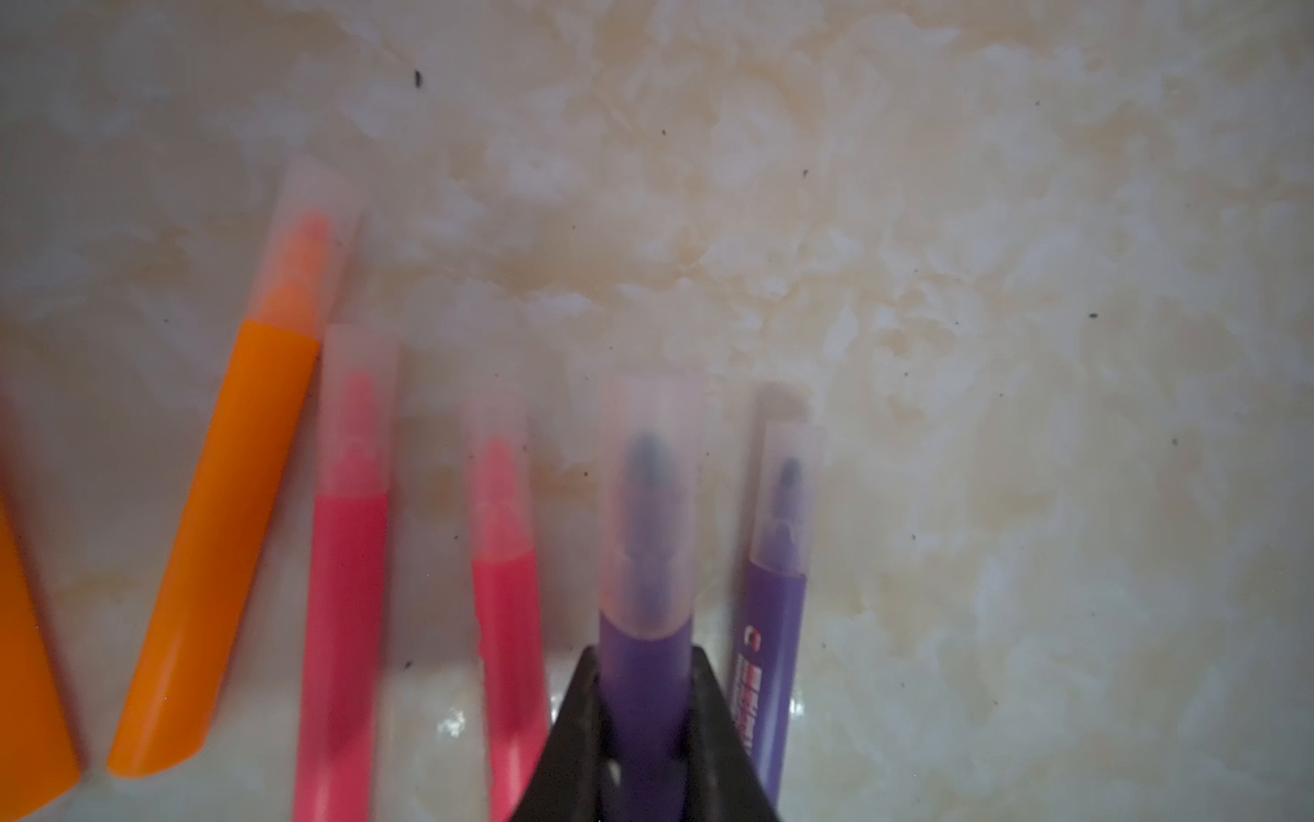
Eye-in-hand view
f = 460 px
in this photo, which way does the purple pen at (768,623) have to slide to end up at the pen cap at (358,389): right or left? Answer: Left.
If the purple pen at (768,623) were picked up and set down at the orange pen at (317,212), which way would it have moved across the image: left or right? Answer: Left.
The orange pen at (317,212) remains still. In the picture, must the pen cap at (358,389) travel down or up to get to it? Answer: Up.
